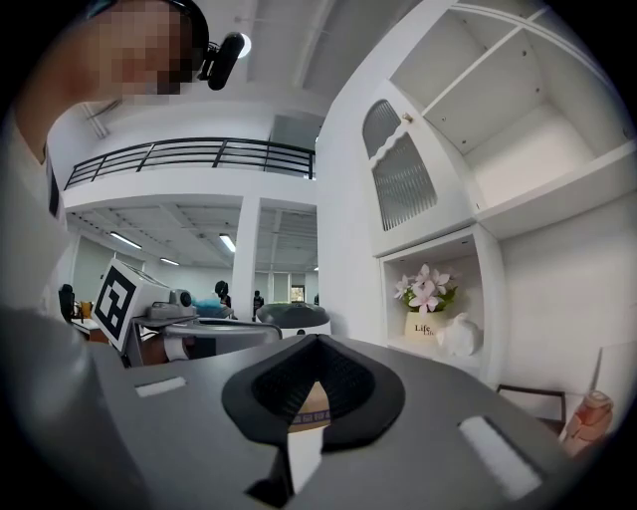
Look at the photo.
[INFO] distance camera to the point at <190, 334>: 9 cm
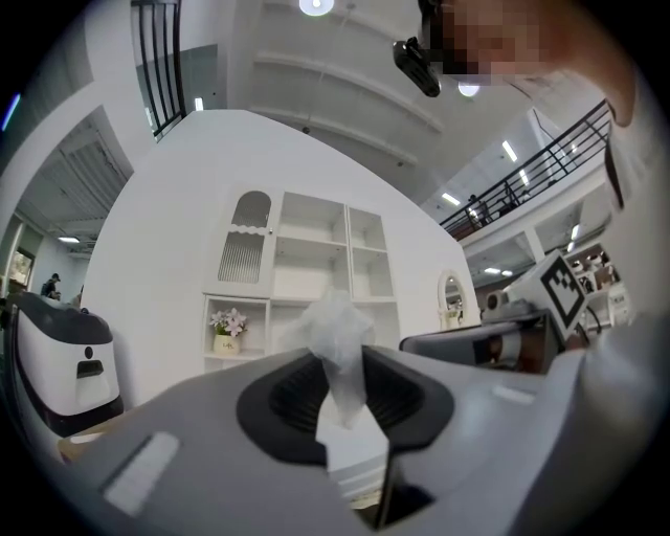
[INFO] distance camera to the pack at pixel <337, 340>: 10 cm
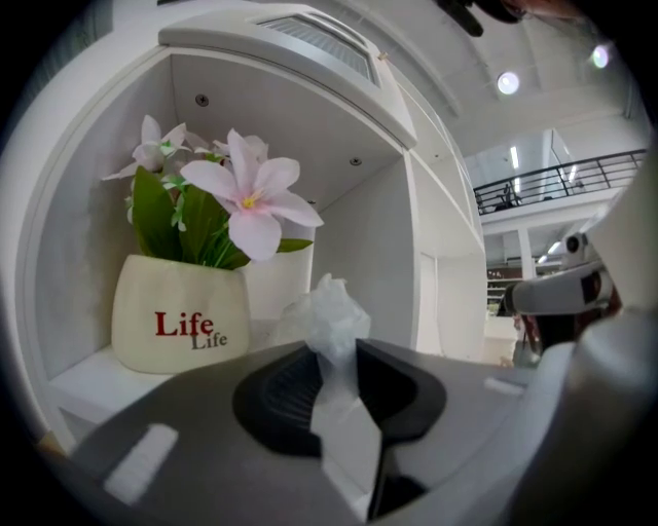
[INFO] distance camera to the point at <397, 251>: 15 cm
